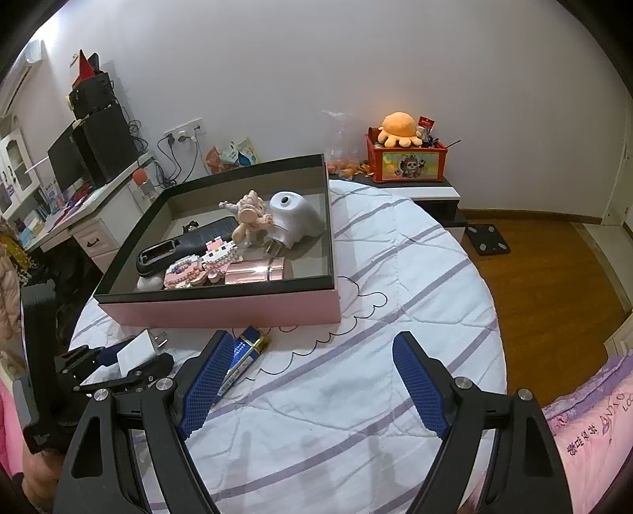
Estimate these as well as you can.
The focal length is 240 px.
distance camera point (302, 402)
16 cm.
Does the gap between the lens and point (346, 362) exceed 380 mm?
No.
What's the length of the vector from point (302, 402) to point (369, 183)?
95 cm.
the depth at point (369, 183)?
95 cm.
